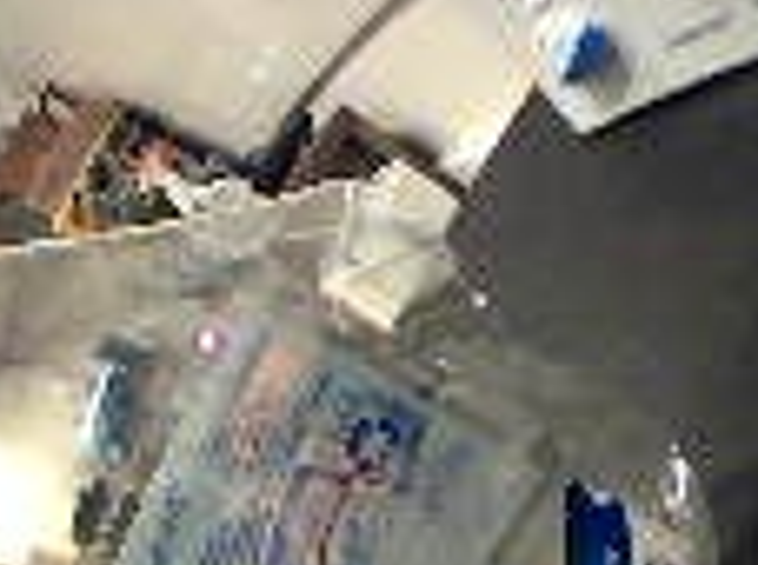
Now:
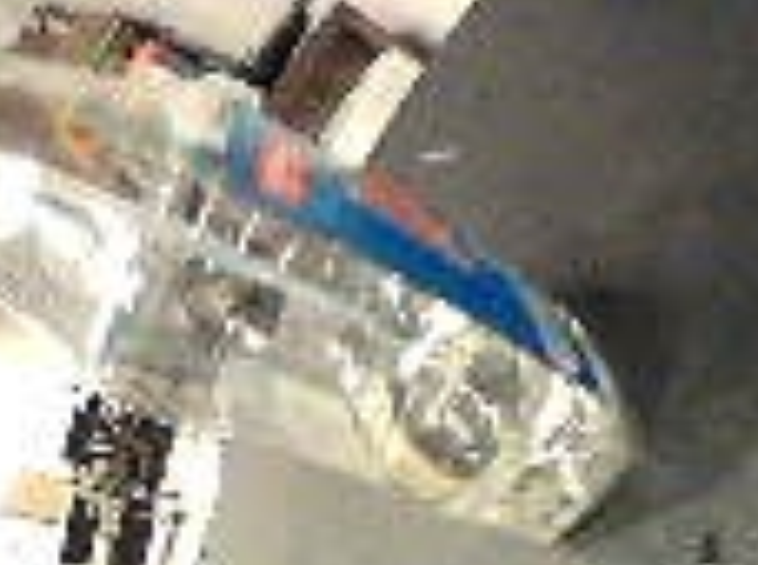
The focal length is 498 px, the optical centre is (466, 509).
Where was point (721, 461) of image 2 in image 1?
out of view
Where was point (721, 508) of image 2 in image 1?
out of view
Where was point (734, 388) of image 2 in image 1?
out of view
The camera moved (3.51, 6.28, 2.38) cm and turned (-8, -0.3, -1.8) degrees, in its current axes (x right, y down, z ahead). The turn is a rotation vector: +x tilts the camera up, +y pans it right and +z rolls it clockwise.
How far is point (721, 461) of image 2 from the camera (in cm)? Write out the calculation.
Same point in image 1: out of view, so can't triangulate
Depth ≈ 10.6 cm
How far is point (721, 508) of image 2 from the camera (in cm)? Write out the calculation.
Same point in image 1: out of view, so can't triangulate
Depth ≈ 10.3 cm
